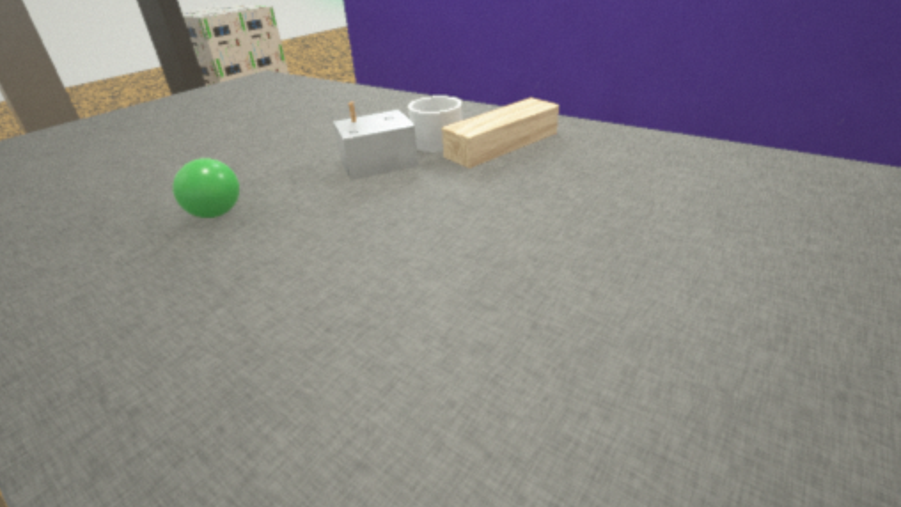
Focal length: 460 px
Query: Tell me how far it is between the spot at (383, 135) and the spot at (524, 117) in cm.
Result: 16
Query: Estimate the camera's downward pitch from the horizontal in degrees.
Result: 35
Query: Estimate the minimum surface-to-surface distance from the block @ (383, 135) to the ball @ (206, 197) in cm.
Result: 11
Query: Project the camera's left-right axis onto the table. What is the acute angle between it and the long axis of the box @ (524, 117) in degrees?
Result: 39
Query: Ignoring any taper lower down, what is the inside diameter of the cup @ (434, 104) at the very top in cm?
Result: 6
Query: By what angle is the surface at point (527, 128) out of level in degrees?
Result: 89
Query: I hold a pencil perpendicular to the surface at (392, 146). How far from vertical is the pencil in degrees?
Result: 90
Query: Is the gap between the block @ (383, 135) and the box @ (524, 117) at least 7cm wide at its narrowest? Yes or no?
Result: No.
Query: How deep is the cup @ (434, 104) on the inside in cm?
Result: 5
